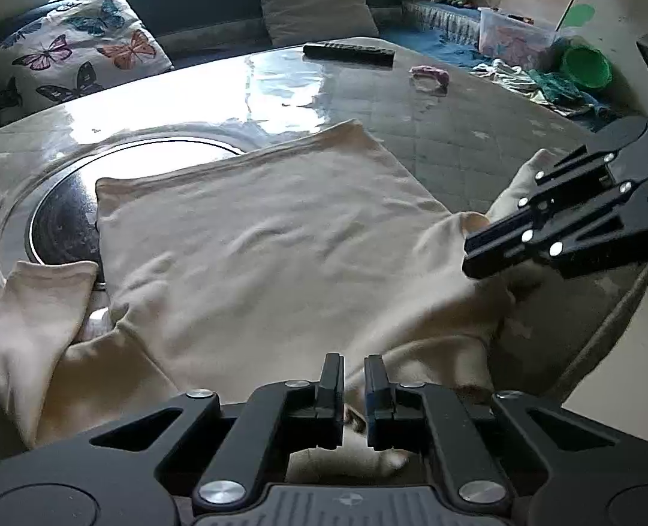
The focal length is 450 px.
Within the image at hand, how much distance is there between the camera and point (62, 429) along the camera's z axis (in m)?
0.20

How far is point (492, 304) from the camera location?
0.876ft

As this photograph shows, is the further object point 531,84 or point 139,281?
point 531,84

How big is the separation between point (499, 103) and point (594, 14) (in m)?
1.47

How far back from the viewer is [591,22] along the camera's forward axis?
1469 mm

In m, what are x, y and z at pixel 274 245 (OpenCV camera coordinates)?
(-0.037, -0.013, 0.328)

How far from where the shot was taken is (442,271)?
0.30 m

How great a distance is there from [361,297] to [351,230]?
0.233 feet

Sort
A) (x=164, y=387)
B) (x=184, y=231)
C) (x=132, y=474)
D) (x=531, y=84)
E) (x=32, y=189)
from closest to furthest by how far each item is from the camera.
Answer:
(x=132, y=474)
(x=164, y=387)
(x=184, y=231)
(x=32, y=189)
(x=531, y=84)

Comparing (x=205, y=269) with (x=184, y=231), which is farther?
(x=184, y=231)

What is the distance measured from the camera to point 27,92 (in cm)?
119.1

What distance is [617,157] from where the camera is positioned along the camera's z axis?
21.3 centimetres

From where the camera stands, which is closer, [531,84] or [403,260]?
[403,260]

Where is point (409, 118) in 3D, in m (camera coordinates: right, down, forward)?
(0.104, -0.179, 0.529)

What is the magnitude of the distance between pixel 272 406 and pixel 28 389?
0.633ft

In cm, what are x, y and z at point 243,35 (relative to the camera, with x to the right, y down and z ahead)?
(-39.6, -107.6, 190.9)

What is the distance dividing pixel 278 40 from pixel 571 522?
215.2cm

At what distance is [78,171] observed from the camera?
41.0cm

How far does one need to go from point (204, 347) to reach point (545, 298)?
24.2 centimetres

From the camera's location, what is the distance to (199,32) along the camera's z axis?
1.78 metres

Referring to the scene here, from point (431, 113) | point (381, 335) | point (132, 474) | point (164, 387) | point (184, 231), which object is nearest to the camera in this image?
point (132, 474)

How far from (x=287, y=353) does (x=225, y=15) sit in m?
2.02

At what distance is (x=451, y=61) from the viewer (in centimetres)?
178.4
